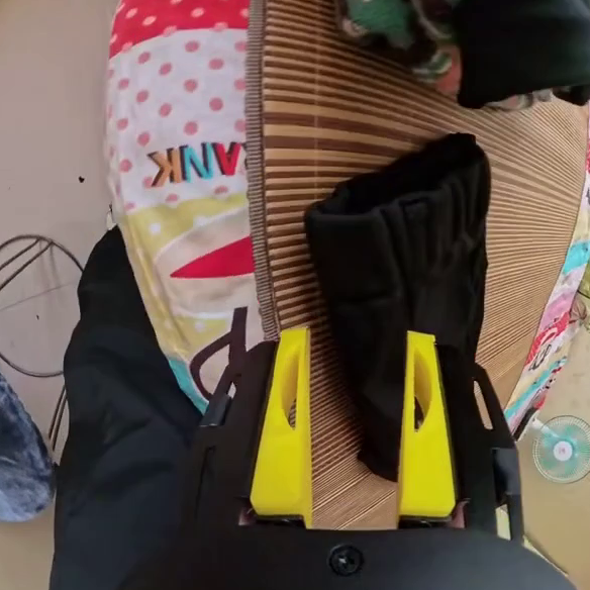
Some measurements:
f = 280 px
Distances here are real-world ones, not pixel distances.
Measure how far the point at (529, 282) and the point at (154, 246) are from each other.
Answer: 69.7 cm
Is the point at (529, 282) further back in the scene than the point at (220, 329)? Yes or no?
Answer: yes
please estimate depth for the point at (159, 294)
Answer: 21.0 cm
Say the depth of the point at (154, 246).
Answer: 19.2 cm
The point at (565, 345) or the point at (191, 288): which one is farther away from the camera?
Answer: the point at (565, 345)
Quick one: depth of the point at (502, 354)?
Answer: 58.1 cm
Estimate, in the real 3D scene, the distance from the point at (565, 345) to the point at (502, 354).
Answer: 92.8 cm
